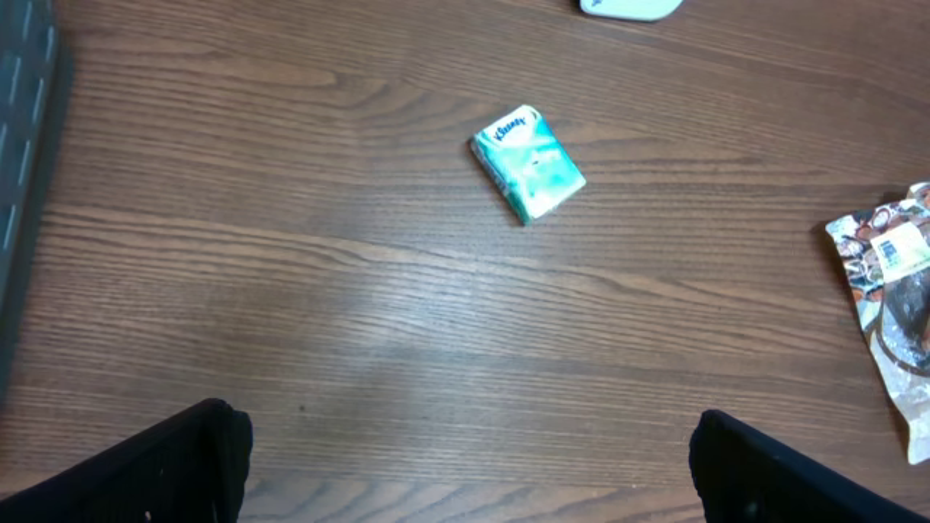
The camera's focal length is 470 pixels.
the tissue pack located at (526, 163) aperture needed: 2.2 inches
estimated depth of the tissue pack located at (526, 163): 13.3 inches
